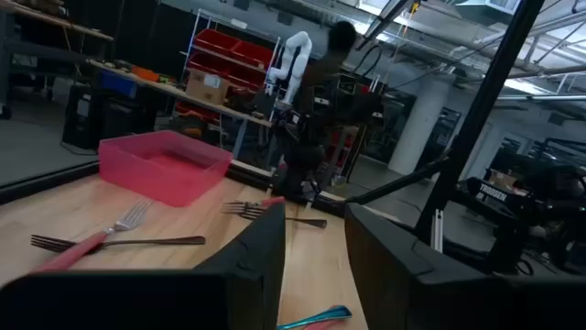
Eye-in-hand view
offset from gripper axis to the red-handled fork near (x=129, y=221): Left by 260 mm and down by 172 mm
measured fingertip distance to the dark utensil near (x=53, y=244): 376 mm
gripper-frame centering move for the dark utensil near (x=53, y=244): Left by 290 mm and down by 143 mm
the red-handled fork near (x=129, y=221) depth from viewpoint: 443 mm
